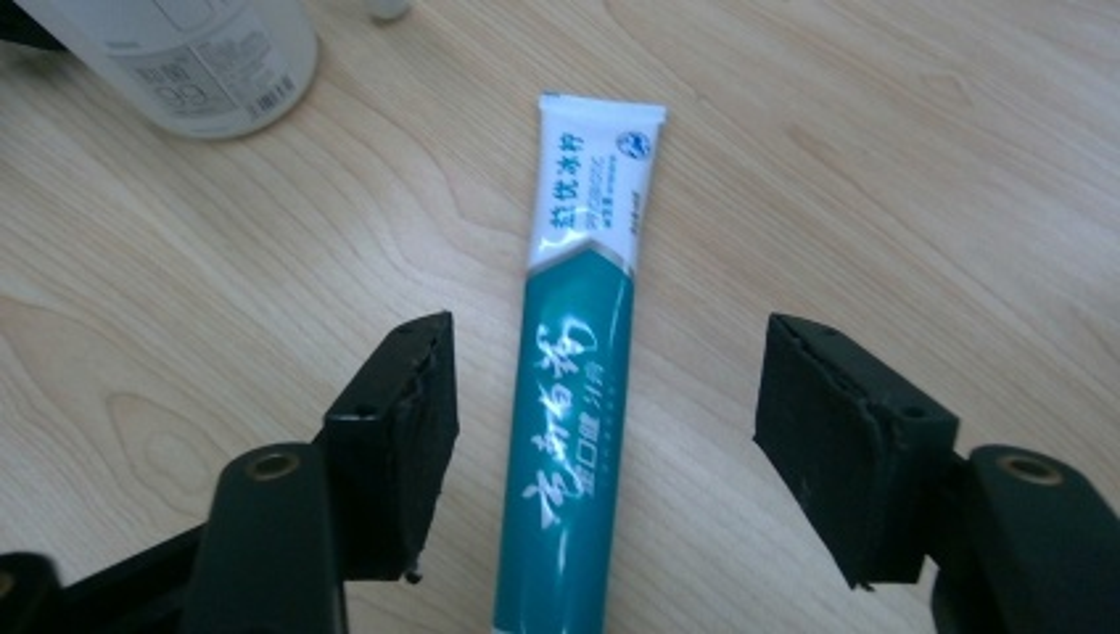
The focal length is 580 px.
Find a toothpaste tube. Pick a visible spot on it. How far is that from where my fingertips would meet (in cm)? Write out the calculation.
Where the fingertips would meet: at (604, 350), depth ≈ 11.2 cm
Toothpaste tube: at (595, 133), depth ≈ 19.9 cm
Ahead = object depth - fingertip depth = 19.9 - 11.2 = 8.7 cm
Right of the fingertips ≈ 0.4 cm
Down from the fingertips ≈ -7.0 cm
Distance = √(ahead² + right² + down²) = √(8.7² + 0.4² + (-7.0)²) = 11.2 cm
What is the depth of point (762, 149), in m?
0.214
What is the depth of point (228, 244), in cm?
19.6
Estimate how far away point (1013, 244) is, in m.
0.206
